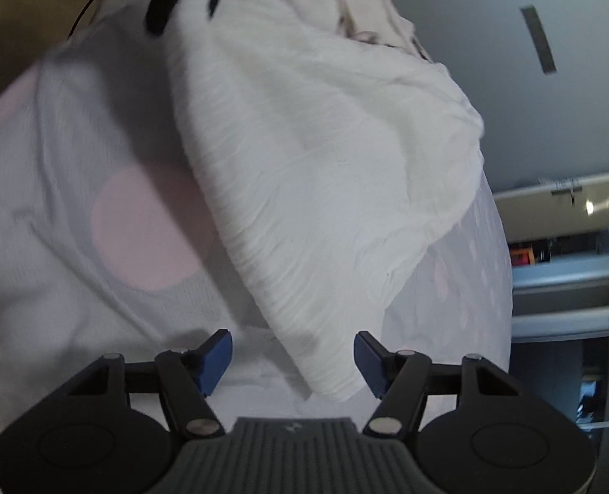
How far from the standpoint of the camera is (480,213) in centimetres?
82.3

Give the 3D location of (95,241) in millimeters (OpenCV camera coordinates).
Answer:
(-104, -4, 131)

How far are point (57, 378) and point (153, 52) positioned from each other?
0.205m

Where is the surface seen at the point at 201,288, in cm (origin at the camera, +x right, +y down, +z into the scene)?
(-5.9, 2.4, 17.2)

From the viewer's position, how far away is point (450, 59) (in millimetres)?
1319

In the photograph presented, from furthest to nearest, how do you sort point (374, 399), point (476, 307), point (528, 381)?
1. point (528, 381)
2. point (476, 307)
3. point (374, 399)

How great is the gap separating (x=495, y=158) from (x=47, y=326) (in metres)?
2.211

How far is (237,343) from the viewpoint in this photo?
0.187 metres

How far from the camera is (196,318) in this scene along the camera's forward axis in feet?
0.543

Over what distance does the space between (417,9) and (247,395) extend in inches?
67.90

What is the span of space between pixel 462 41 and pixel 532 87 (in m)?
0.490

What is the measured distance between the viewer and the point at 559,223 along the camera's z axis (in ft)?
6.092

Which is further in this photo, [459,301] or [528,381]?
[528,381]

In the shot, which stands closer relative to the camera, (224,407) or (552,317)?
(224,407)

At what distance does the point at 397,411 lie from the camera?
2.42 inches

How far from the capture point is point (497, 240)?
1.057 meters

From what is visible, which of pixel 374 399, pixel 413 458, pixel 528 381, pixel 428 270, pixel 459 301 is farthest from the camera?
pixel 528 381

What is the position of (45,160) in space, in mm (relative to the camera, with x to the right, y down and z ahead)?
(-132, -47, 114)

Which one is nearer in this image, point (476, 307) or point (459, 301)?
point (459, 301)

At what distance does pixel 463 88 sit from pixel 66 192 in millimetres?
1881

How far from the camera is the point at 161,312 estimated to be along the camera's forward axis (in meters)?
0.151

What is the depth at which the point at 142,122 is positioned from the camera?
157 mm

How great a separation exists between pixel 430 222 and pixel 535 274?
11.652ft
